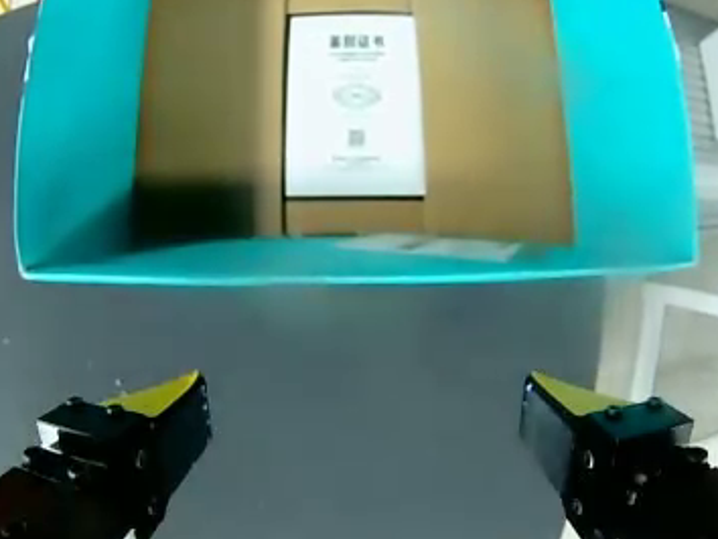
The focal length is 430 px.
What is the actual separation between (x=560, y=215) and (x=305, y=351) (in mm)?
247

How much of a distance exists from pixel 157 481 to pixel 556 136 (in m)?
0.370

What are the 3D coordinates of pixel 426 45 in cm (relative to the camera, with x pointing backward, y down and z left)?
(-32.8, -19.1, -5.8)

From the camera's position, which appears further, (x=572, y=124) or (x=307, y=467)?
(x=307, y=467)

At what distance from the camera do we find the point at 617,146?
0.861 feet

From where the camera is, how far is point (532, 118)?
1.088ft

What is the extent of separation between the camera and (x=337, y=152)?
340mm

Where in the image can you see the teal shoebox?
(347, 248)

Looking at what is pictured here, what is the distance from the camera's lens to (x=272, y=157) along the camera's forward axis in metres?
0.340

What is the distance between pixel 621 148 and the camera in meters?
0.257

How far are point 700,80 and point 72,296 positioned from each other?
1.592 meters

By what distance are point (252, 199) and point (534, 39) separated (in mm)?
288

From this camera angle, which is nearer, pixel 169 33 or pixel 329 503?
pixel 169 33

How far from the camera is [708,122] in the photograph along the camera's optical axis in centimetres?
94.2

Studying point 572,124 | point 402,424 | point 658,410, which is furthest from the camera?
point 402,424

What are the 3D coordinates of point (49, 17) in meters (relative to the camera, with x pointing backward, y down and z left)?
(-0.188, -0.158, 0.205)

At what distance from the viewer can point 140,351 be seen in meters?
0.358

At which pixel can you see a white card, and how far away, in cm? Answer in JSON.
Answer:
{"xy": [353, 108], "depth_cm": 33.7}

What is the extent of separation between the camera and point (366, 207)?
0.343 meters
